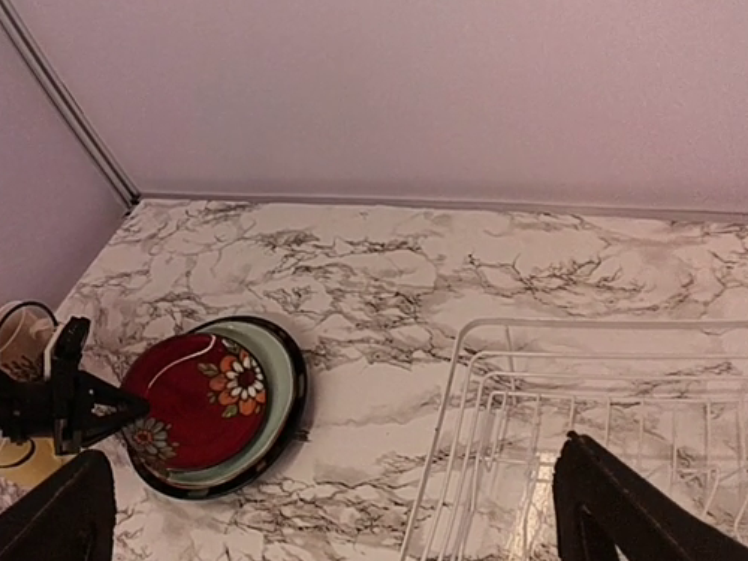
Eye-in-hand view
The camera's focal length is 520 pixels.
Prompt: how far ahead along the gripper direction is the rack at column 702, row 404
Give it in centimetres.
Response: 17.4 centimetres

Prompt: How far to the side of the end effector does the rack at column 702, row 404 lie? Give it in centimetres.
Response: Right by 32.1 centimetres

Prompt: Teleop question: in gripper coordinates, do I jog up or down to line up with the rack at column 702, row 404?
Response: Down

